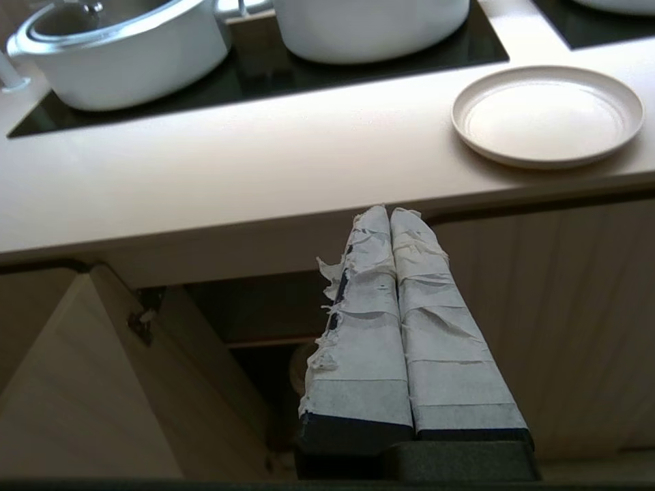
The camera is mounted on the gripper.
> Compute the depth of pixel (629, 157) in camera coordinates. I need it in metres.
roughly 0.440m
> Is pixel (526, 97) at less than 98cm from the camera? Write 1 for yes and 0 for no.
1
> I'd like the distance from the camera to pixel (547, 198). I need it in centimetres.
roughly 46.8cm
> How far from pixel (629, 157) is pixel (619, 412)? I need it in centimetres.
roughly 62.7cm
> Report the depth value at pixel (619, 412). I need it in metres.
roughly 0.827m
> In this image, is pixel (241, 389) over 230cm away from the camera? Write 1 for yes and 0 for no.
0
